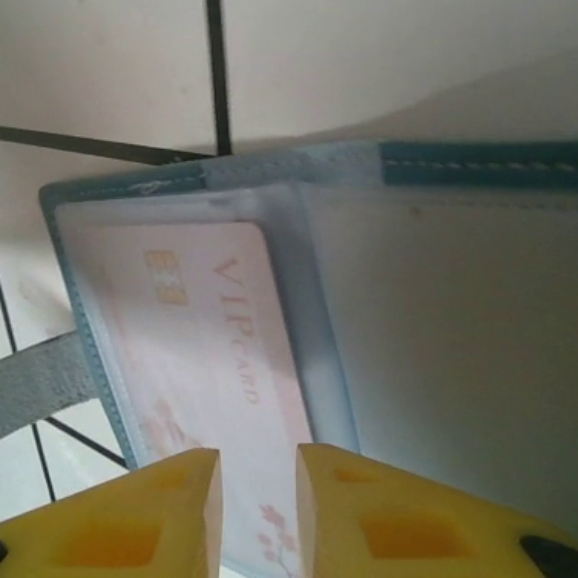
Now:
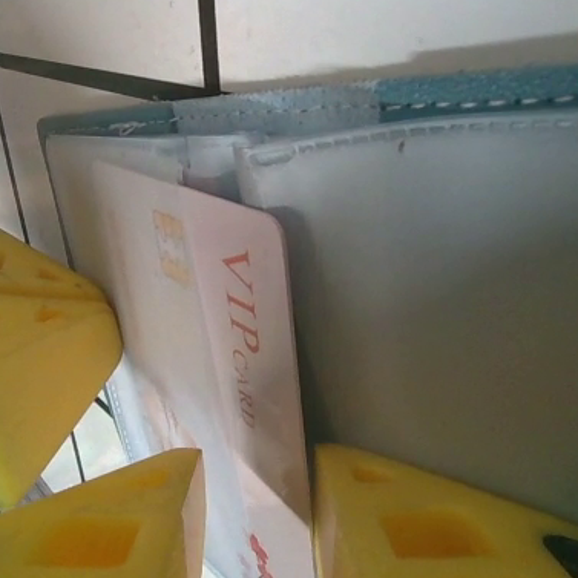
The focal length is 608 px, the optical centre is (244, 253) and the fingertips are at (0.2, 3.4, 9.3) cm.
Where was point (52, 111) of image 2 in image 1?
[58, 177]
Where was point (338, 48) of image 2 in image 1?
[347, 121]
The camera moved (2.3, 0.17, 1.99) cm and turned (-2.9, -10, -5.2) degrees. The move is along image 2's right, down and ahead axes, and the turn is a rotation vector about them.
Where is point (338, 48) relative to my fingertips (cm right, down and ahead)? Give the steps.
In image 1: (347, 121)
Lens distortion: small
With the camera's turn undone = (347, 121) rotated by (2.9, 10, 5.2) degrees = (477, 97)
Parallax in x = 477 - 338 = 139 px
Pixels from centre = 477 - 244 = 233 px
Depth = (focal length · move right - pixels from centre · move ahead) / parallax = (608 · 2.3 - 233 · 1.99) / 139 = (1398.4 - 463.67) / 139 = 934.73 / 139 = 6.7 cm
Right of the camera = (x - centre x) · depth / focal length = (338 - 244) · 6.7 / 608 = 1.0 cm
Down from the camera = (y - centre y) · depth / focal length = (48 - 253) · 6.7 / 608 = -2.3 cm
From the fingertips = (right, down, depth) - fingertips = (1.0, -2.3, 6.7) - (0.2, 3.4, 9.3) = (0.8, -5.7, -2.6) cm
Would the fingertips close on that exact spot? no
